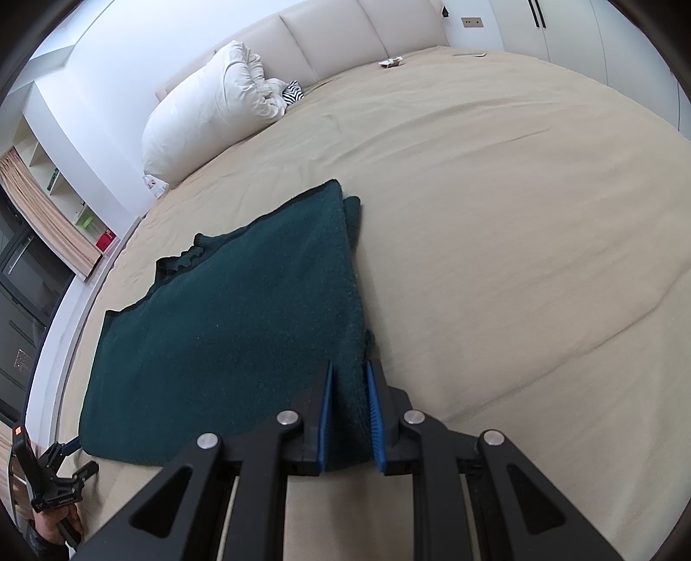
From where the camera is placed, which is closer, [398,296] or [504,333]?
[504,333]

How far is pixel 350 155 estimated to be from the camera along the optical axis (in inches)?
14.23

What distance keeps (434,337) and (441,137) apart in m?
0.297

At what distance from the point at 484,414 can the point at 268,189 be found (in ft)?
1.463

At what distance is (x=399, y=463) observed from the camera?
6.7 centimetres

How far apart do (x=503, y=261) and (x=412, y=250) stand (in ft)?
0.234

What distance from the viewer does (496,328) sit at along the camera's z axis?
0.138 m

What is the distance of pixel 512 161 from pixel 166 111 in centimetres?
135.8

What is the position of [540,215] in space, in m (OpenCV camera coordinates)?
(0.161, -0.069, 0.167)

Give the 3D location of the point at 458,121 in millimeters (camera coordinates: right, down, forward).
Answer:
(174, -274, 312)

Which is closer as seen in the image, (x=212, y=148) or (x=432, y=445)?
(x=432, y=445)

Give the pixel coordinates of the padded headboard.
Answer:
[346, 39]

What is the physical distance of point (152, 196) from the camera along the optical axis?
4.984 ft

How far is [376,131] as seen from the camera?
0.387m

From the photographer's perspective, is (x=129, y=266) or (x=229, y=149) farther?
(x=229, y=149)

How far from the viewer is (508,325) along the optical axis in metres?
0.135

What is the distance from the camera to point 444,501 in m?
0.046

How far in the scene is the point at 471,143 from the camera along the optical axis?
10.42 inches
